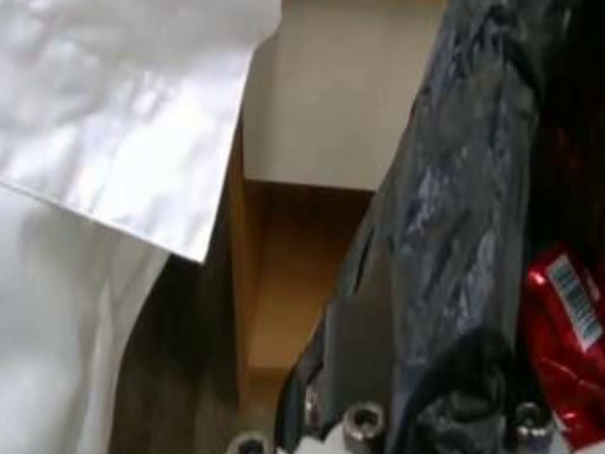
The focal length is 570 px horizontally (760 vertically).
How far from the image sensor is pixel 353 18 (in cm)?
40.5

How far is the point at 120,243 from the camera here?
267 millimetres

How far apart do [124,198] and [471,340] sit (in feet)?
0.52

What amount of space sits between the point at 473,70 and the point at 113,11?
13.5 centimetres

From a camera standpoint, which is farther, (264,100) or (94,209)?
(264,100)

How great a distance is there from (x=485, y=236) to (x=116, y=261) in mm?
208

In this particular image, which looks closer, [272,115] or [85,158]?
[85,158]

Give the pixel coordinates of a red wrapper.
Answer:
(582,345)

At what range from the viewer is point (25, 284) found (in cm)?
20.0

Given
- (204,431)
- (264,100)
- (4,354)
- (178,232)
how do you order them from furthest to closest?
1. (204,431)
2. (264,100)
3. (178,232)
4. (4,354)

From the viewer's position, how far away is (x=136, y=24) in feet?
0.68

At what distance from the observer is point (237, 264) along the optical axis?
54.8 cm

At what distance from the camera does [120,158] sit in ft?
0.72

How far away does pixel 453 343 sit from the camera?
93 millimetres

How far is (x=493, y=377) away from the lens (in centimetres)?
9.3

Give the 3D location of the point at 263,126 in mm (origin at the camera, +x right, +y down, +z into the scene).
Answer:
(-29, -59, 461)

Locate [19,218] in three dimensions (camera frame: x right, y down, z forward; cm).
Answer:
(-9.1, -0.2, 19.7)

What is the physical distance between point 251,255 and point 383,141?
194mm
